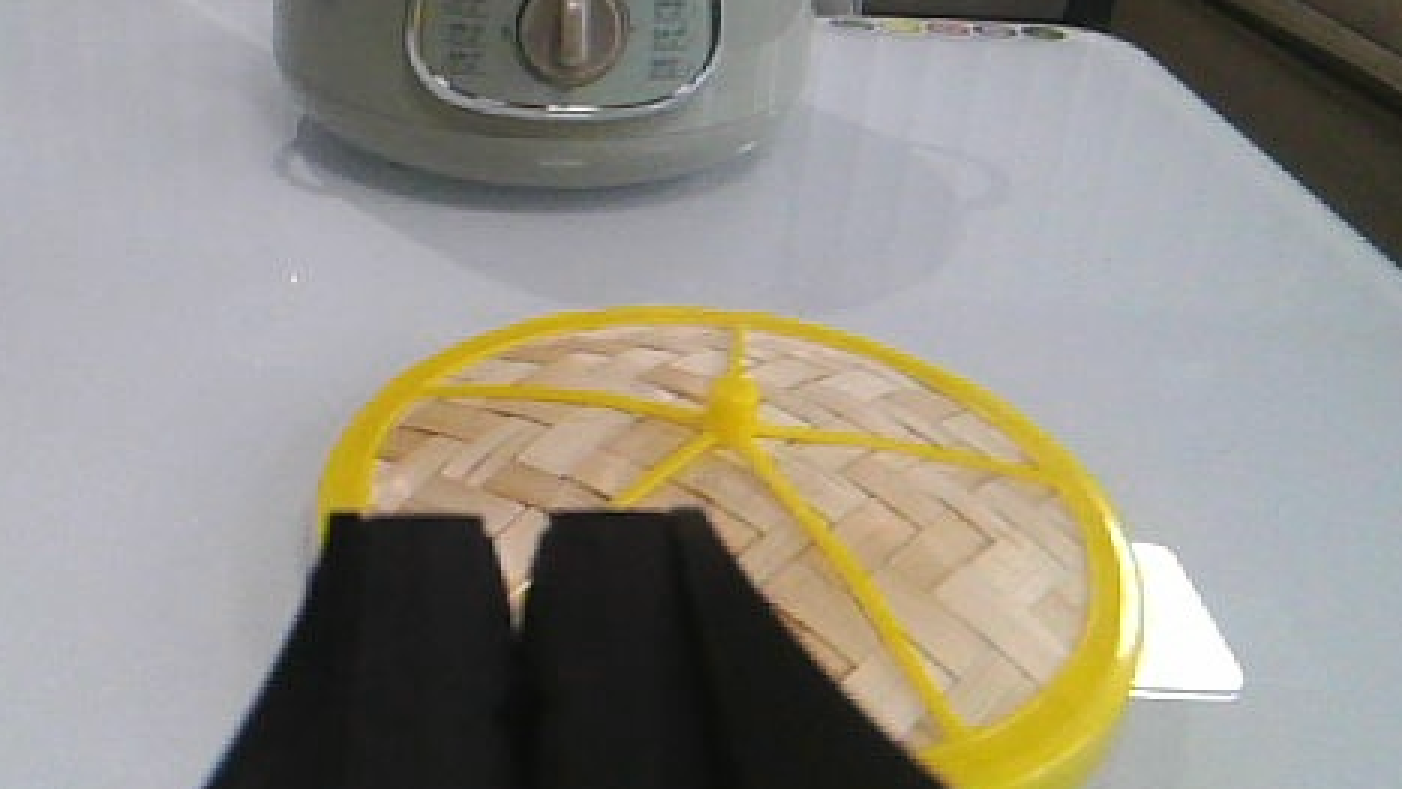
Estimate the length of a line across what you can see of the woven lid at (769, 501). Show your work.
Real size: about 21.2 cm
Edge pixels: (447, 353), (1131, 669)
Size in the image = sqrt((1131 - 447)^2 + (669 - 353)^2) = 753 px
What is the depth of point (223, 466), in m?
0.444
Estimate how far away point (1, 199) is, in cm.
60.1
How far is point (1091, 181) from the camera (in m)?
0.681
